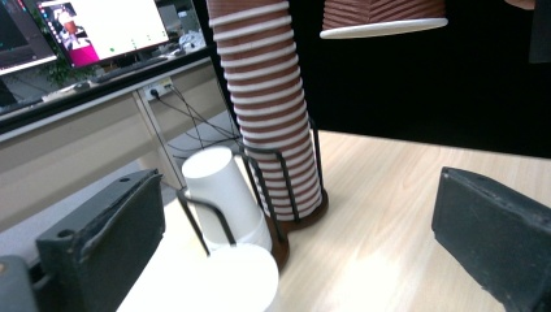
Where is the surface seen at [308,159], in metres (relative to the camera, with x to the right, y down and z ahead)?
(0.042, 0.003, 0.356)

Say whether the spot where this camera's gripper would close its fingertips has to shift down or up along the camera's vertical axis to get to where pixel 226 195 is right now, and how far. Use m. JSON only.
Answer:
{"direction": "down", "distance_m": 0.032}

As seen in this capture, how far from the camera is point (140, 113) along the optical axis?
1506 mm

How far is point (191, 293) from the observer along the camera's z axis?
22.9 centimetres

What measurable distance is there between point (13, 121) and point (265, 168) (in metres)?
0.87

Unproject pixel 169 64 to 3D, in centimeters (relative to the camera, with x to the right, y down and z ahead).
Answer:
(-41.8, -36.4, 110.9)

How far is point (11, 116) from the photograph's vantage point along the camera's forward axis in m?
0.80

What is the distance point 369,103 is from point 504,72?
15.86 inches

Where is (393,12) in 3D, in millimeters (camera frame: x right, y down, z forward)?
(76, -93, 182)

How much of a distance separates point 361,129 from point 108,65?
1.55 meters

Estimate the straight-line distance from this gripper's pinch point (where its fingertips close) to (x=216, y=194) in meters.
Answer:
0.18

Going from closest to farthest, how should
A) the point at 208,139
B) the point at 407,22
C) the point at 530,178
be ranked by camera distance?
the point at 407,22 < the point at 530,178 < the point at 208,139

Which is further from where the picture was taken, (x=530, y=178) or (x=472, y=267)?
(x=530, y=178)

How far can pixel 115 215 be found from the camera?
0.219 ft

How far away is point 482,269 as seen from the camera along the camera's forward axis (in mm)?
73

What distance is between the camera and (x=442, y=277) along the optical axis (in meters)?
0.28

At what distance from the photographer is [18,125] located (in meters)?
0.81

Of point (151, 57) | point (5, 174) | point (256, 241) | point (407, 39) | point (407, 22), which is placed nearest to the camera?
point (407, 22)

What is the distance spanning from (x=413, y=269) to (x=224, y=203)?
210 millimetres

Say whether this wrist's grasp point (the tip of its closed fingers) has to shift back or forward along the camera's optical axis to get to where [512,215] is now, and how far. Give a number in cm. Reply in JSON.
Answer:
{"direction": "back", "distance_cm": 4.9}

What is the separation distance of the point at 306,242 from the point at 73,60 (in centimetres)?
175.0

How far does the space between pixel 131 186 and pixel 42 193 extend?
1.55 meters

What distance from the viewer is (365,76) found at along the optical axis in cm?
102.4

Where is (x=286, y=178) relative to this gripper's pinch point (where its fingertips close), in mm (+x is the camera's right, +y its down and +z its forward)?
(4, 19, 229)

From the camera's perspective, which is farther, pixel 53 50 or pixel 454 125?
pixel 53 50

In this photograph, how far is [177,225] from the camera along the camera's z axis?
1.476 ft

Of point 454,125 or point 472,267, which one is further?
point 454,125
